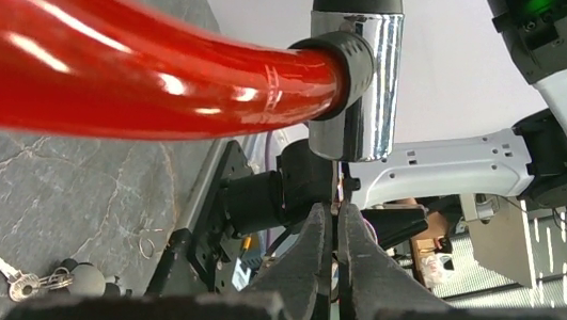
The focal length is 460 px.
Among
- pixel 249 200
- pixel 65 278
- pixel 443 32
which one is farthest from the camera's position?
pixel 443 32

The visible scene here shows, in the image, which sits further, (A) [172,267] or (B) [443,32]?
(B) [443,32]

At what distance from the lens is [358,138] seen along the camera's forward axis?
123mm

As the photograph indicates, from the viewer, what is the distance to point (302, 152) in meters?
0.476

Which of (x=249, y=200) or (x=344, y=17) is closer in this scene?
(x=344, y=17)

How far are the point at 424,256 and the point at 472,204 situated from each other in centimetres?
237.4

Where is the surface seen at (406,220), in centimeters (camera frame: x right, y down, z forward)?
(23.1, 11.3, 84.8)

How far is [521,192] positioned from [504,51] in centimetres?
32.7

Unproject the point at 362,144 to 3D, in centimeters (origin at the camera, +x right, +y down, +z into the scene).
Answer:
(2.2, -0.4, 12.4)

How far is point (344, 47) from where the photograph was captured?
10.6 cm

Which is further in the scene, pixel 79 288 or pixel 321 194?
pixel 321 194

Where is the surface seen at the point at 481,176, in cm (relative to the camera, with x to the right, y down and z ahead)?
(20.0, 1.7, 44.8)

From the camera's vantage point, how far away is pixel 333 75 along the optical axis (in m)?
0.105

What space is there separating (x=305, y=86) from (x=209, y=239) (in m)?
0.394

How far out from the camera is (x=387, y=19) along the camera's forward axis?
0.115m

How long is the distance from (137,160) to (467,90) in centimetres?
55.2

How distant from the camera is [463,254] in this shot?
138.45 inches

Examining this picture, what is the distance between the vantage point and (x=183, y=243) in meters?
0.434

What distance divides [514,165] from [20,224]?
1.362ft

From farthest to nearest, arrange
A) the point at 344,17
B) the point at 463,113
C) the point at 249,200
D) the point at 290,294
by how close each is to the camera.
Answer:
1. the point at 463,113
2. the point at 249,200
3. the point at 344,17
4. the point at 290,294

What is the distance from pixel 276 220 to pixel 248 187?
0.152ft

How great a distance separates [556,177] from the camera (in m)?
0.435

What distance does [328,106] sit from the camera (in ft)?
0.353
